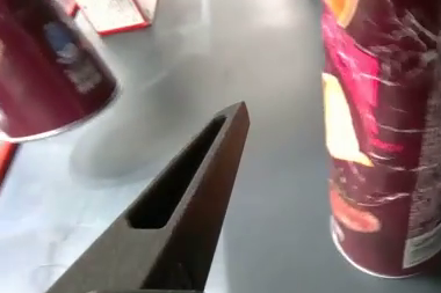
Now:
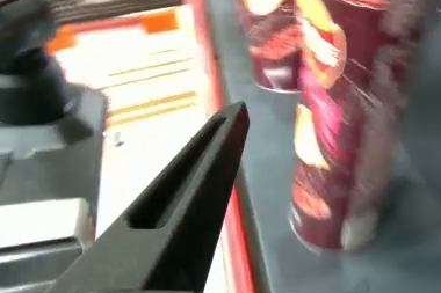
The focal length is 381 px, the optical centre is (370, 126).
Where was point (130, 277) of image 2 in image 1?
on the gripper
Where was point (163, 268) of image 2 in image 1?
on the gripper
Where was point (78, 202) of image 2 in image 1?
out of view
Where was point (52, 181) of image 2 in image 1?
out of view
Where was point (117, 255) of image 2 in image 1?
on the gripper
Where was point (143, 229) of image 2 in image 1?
on the gripper
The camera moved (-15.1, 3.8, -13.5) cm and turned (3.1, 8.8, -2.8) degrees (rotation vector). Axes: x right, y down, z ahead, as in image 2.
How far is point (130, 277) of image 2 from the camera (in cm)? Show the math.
Same point in image 1: it moves with the camera, so can't triangulate
Depth by eye ~ 6.6 cm
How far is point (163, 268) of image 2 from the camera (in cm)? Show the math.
Same point in image 1: it moves with the camera, so can't triangulate
Depth by eye ~ 7.0 cm
